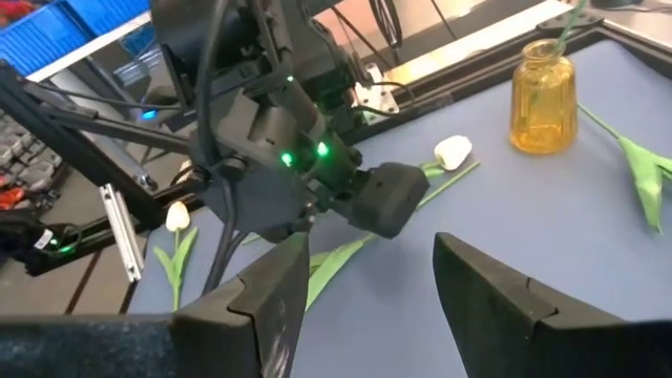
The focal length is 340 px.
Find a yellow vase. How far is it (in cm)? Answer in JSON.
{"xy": [544, 125], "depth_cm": 35.1}
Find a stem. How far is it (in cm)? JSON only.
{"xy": [589, 113], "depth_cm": 36.6}
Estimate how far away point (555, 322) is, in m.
0.056
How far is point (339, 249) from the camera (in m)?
0.378
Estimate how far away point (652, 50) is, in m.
0.391
